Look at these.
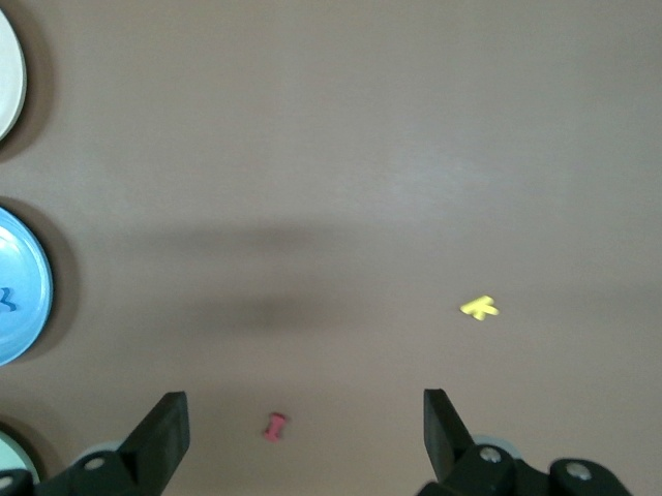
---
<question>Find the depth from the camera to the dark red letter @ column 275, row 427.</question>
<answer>46.3 cm</answer>
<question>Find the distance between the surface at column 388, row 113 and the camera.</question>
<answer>42.5 cm</answer>
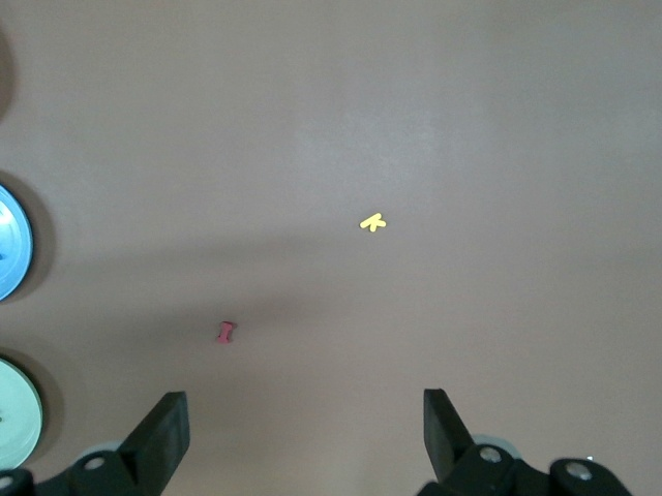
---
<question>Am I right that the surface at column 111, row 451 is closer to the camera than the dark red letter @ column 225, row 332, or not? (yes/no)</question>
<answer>yes</answer>
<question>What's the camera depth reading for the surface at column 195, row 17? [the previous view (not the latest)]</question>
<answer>42.1 cm</answer>
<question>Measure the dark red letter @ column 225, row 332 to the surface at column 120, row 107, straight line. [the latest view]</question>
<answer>34.7 cm</answer>
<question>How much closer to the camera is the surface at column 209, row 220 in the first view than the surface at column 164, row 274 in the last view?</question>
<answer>13.6 cm</answer>
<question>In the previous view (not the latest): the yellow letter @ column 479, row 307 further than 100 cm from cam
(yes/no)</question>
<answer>no</answer>
